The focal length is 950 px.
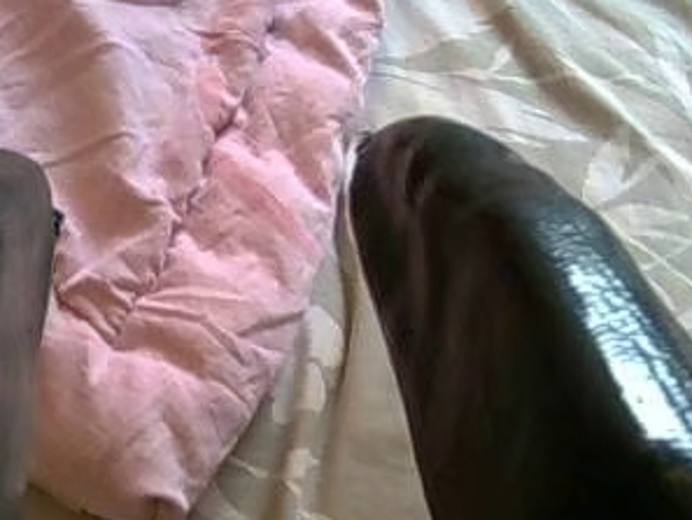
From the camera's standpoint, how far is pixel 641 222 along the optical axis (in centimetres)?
33.6

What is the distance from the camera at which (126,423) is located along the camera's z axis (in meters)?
0.245

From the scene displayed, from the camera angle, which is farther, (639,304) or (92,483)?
(92,483)

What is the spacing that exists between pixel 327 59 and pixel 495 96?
6.6 centimetres

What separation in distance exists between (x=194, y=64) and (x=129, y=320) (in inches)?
3.88

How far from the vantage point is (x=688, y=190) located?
349 mm

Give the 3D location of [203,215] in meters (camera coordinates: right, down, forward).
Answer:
(-0.045, -0.014, 0.290)

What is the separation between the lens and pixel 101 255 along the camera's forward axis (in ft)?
0.894

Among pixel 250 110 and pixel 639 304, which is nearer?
pixel 639 304

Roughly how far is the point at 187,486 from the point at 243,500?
0.084 ft

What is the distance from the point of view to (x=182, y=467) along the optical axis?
24.6 centimetres

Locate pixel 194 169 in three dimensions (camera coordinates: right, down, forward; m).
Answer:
(-0.049, -0.029, 0.296)

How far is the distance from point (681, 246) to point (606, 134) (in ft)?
0.171

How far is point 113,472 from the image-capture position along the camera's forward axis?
0.241m

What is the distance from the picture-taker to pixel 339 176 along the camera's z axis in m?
0.323

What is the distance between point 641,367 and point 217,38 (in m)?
0.282

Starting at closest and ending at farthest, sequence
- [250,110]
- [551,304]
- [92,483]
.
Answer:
[551,304] < [92,483] < [250,110]

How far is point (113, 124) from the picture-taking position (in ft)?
0.944

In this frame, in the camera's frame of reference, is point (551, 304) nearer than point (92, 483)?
Yes

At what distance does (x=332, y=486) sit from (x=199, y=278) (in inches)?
2.85

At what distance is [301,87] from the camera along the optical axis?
0.331m

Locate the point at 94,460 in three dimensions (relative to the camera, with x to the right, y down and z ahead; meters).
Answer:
(-0.068, 0.054, 0.243)

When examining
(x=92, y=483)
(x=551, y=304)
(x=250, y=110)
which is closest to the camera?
(x=551, y=304)
